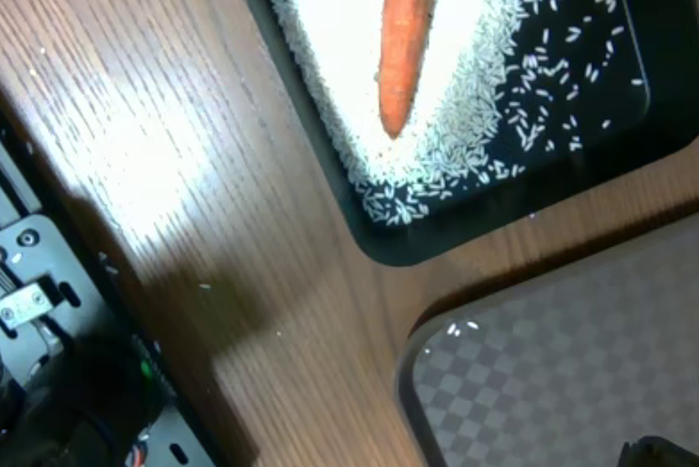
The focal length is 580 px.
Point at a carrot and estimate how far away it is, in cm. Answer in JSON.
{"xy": [406, 24], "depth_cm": 27.4}
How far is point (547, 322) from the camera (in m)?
0.350
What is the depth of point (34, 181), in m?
0.299
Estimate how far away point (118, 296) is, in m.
0.326
